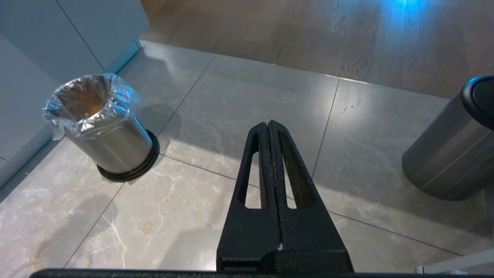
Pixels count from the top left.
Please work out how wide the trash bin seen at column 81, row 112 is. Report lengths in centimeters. 22.9 cm
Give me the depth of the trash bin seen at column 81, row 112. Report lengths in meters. 0.760 m
